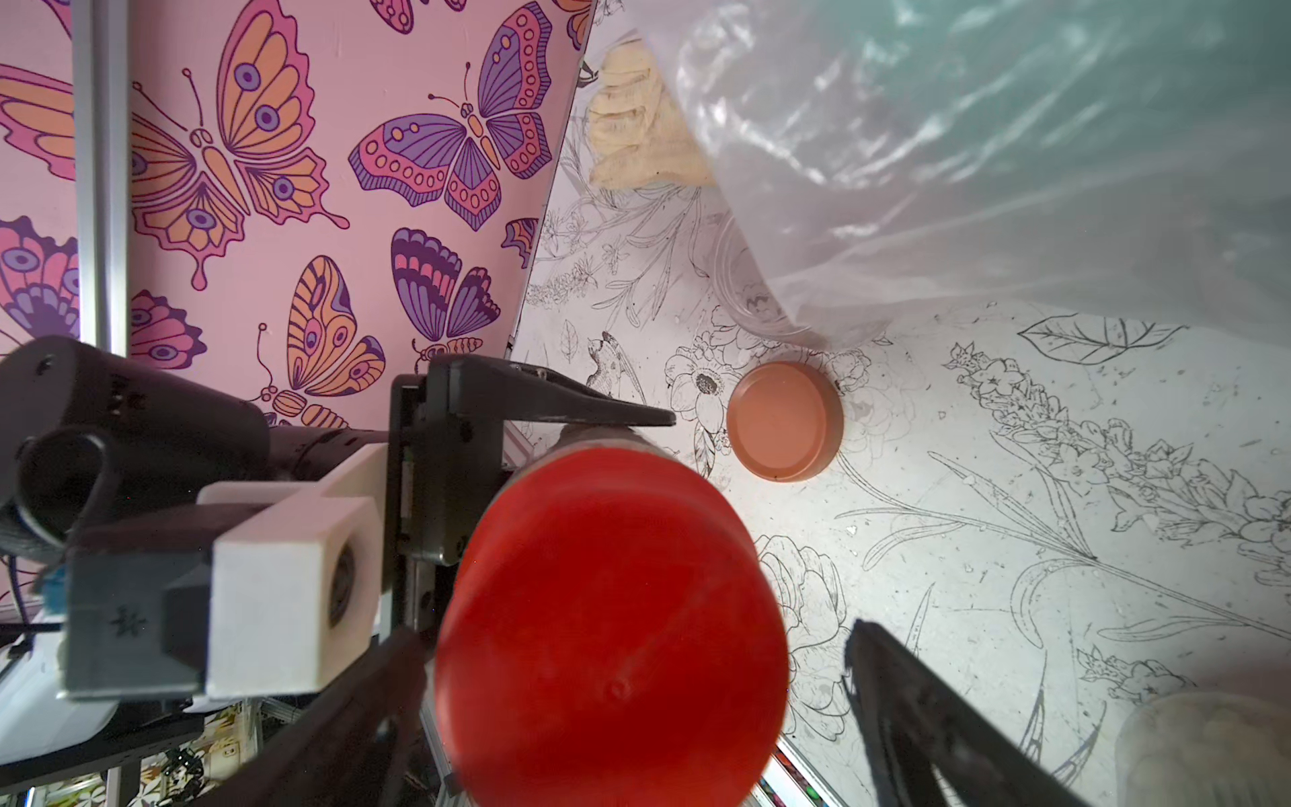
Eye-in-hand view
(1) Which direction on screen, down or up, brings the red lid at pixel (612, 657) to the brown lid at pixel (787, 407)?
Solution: up
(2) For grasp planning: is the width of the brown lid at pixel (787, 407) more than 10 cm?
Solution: no
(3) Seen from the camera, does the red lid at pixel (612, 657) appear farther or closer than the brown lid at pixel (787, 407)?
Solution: closer
